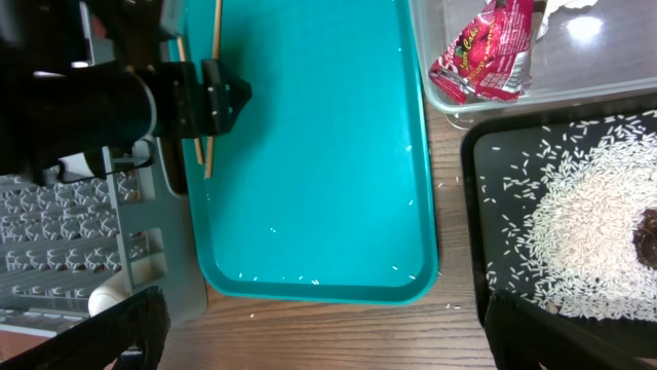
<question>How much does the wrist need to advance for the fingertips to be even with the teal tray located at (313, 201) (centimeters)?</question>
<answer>Roughly 26.1 centimeters.</answer>
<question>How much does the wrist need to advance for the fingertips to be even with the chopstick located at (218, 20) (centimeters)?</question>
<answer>Roughly 37.4 centimeters.</answer>
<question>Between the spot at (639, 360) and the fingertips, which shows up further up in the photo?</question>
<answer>In the photo, the fingertips appear further up.</answer>
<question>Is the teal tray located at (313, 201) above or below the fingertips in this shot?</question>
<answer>In the shot, the teal tray located at (313, 201) is above the fingertips.</answer>
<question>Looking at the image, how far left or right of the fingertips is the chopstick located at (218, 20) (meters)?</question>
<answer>0.133 meters left, approximately.</answer>
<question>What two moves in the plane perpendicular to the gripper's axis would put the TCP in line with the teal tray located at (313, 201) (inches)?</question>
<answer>It's 0.6 inches left and 4.1 inches down.</answer>
